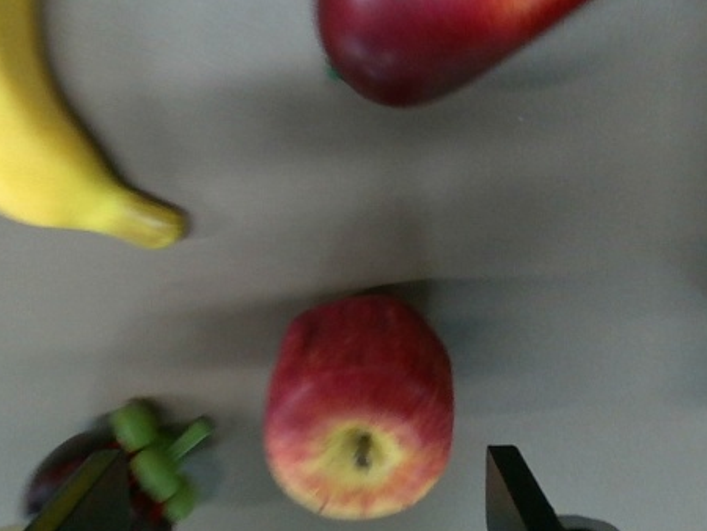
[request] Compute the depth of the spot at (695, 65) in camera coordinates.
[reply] 20.0 cm.
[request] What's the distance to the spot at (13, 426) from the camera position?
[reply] 28.0 cm.
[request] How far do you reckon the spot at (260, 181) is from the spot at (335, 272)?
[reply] 4.6 cm.
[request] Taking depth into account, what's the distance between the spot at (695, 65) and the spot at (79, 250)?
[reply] 23.5 cm.
